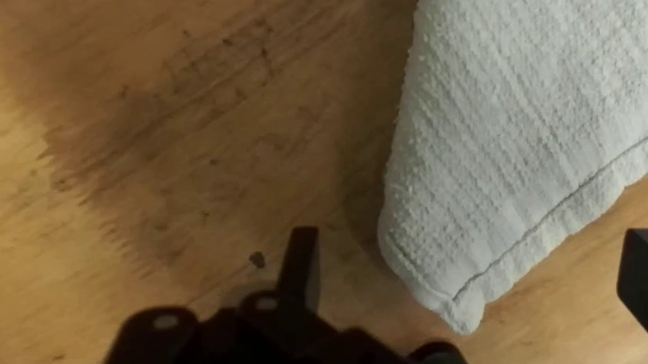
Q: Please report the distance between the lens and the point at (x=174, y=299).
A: About 20.1 cm.
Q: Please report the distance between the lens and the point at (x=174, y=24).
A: About 17.3 cm.
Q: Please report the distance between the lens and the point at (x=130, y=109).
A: About 17.9 cm.
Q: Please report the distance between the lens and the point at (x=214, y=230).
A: About 19.5 cm.
